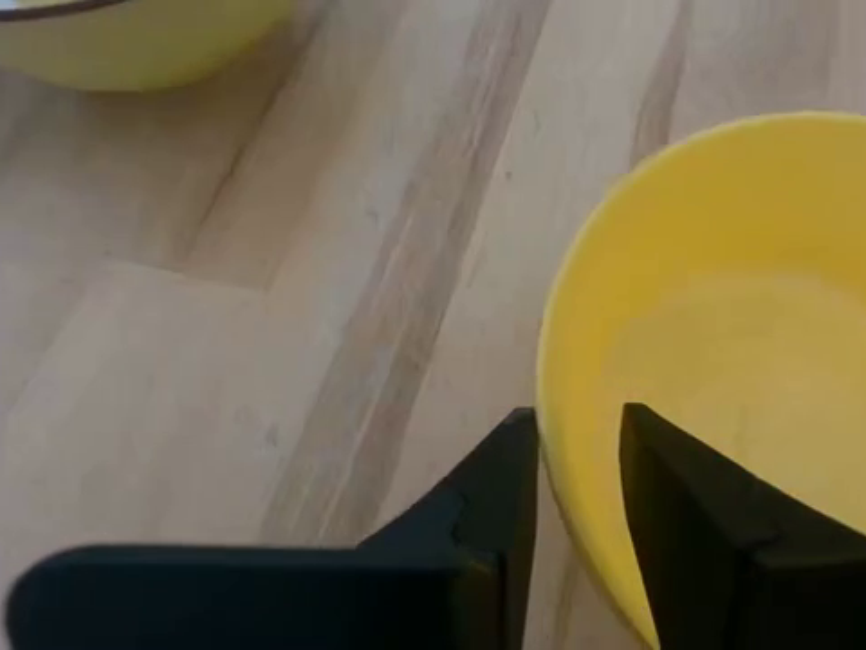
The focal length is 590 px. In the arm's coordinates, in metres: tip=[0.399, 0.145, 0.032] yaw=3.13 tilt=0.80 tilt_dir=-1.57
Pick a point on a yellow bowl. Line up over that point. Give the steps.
Yellow bowl: at (821, 295)
Where the gripper would land: (573, 428)
Error right in the image ~ 0.066 m
Error up in the image ~ 0.041 m
Image right, in the arm's axes = (cos(yaw), sin(yaw)) = (cos(3.13), sin(3.13)) = (-1.000, 0.012)
Image up, in the arm's axes = (-sin(yaw), cos(yaw)) = (-0.012, -1.000)
Move = error right * image right + error up * image up = 0.066 * (-1.000, 0.012) + 0.041 * (-0.012, -1.000) = (-0.066, -0.040) m
Target = tip + move = (0.399, 0.145) + (-0.066, -0.040) = (0.333, 0.105) m
Length of the move = sqrt((-0.066)**2 + (-0.040)**2) = 0.077 m
Lined up before the move (within 0.02 m)? 0.077 >= 0.02, so no
